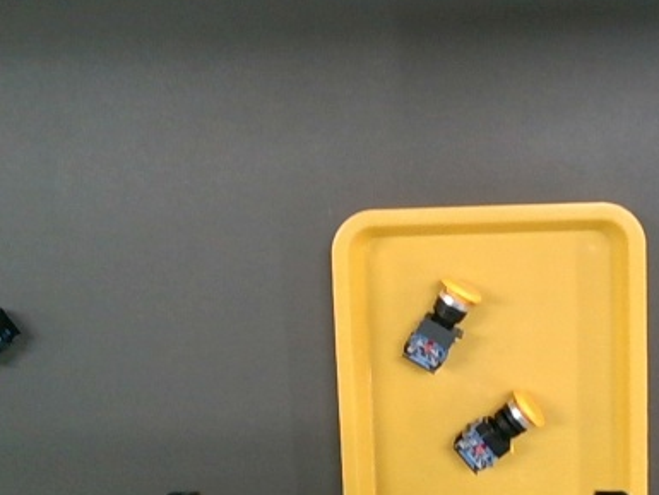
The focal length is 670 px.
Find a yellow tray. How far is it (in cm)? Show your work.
Location: (555, 331)
Edges: (339, 399), (645, 392)
Size in pixels = sqrt((645 - 339)^2 + (399 - 392)^2) = 306 px
Actual size: about 26.3 cm
Depth = focal length * actual size / size in pixels = 670 * 26.3 / 306 = 57.6 cm
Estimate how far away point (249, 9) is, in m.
0.584
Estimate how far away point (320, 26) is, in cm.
58.1
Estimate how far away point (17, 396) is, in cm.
62.8
